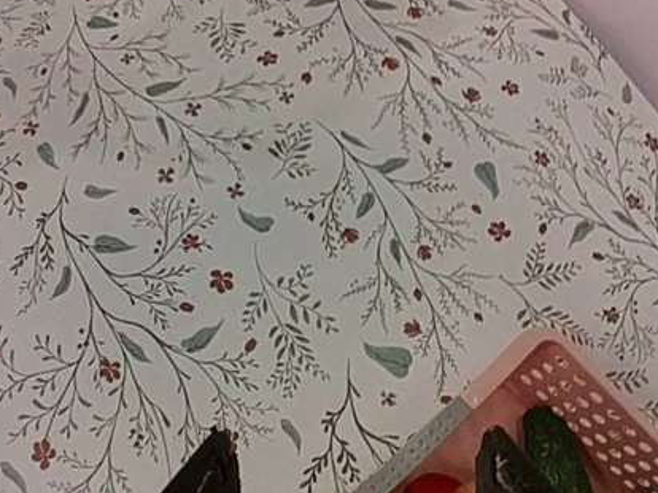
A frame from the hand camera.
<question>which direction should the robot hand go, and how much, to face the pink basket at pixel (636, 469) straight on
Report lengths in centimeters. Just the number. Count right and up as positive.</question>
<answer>(17.3, -18.4)</answer>
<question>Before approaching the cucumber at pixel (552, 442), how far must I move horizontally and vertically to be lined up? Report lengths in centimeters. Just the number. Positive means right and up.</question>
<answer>(12.2, -17.6)</answer>
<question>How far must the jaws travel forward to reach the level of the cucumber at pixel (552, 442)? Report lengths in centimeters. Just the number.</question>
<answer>12.4</answer>
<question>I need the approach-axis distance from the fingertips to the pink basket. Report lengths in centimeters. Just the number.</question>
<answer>9.8</answer>
